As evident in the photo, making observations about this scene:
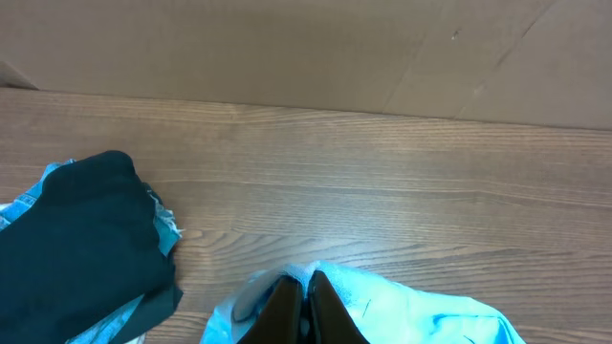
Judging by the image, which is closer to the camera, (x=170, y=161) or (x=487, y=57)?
(x=487, y=57)

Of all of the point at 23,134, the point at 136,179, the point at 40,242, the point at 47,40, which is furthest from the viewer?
the point at 23,134

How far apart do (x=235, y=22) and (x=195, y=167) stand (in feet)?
0.834

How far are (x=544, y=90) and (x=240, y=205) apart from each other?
0.574 metres

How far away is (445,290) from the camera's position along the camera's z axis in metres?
0.500

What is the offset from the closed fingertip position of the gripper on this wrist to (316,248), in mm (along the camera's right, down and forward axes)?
(16, 92, 417)

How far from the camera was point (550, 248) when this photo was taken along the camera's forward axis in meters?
0.537

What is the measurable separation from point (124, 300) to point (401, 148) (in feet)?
1.622

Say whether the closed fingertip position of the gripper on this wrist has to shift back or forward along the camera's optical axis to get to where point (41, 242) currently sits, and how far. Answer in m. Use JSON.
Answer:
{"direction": "forward", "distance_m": 0.224}

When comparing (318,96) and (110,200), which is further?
(318,96)

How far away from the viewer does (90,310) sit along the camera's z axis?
0.306 meters

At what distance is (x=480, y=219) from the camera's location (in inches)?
21.64

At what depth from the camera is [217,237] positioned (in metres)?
0.509

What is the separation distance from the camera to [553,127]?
0.638 meters

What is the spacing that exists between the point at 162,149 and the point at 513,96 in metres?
0.648

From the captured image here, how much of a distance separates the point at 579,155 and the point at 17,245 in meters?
0.902

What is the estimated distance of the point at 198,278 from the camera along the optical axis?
0.483 metres

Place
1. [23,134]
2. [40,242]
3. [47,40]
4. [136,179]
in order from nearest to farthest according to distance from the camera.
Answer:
1. [40,242]
2. [136,179]
3. [47,40]
4. [23,134]

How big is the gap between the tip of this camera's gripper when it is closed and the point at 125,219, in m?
0.315

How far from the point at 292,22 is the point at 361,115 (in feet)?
0.807

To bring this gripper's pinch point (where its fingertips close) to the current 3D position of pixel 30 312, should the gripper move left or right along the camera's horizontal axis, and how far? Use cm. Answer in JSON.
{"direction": "left", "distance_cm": 26.5}

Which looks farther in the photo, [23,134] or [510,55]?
[23,134]

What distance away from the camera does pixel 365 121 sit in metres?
0.613

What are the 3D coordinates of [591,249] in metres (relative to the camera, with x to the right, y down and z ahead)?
(0.500, 0.136, 0.541)

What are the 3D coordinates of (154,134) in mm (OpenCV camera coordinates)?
(-282, -71, 573)

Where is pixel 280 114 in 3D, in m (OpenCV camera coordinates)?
(-0.051, -0.114, 0.607)

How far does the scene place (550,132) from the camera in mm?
632
